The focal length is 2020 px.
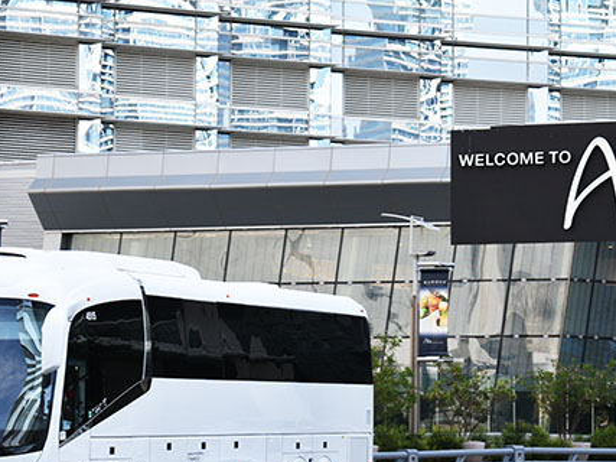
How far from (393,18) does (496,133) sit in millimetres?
45512

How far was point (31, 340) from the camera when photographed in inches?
924

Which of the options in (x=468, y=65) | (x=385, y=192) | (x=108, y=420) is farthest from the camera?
(x=468, y=65)

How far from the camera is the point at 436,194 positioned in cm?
6495

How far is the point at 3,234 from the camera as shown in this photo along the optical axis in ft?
231

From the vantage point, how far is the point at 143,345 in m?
25.2

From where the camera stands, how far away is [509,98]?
7970 centimetres

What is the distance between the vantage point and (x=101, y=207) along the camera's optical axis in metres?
68.6

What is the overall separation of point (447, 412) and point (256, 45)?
1963 centimetres

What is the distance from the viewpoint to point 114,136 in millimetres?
72858

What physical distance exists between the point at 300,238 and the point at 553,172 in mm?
36601

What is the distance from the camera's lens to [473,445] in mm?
51708

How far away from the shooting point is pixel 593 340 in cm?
6729

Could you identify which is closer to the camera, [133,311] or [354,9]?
[133,311]

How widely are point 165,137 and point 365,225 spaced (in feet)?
33.1

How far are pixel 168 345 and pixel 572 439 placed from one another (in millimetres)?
37289

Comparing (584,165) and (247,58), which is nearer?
(584,165)

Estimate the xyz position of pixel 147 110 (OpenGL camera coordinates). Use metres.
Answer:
(-5.71, 4.29, -72.59)

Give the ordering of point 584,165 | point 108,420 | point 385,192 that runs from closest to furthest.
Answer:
point 108,420 < point 584,165 < point 385,192

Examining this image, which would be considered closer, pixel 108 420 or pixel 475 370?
pixel 108 420

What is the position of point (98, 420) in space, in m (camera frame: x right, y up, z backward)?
(-2.48, -2.25, -24.07)

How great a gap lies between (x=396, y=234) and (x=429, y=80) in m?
12.5

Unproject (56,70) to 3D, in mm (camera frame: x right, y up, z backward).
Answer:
(-8656, 5546, -70340)
